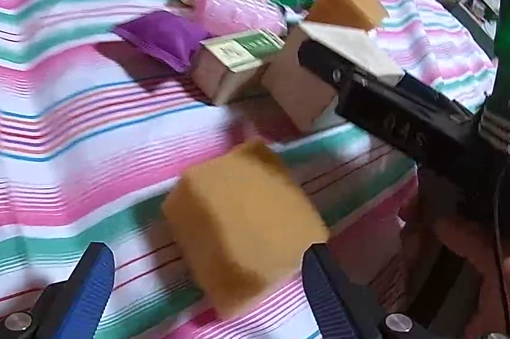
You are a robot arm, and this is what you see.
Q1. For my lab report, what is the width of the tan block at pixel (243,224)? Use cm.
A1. Around 6.2cm.

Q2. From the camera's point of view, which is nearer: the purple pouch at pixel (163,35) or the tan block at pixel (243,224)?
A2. The tan block.

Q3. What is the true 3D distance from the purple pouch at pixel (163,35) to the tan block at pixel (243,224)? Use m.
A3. Around 0.128m.

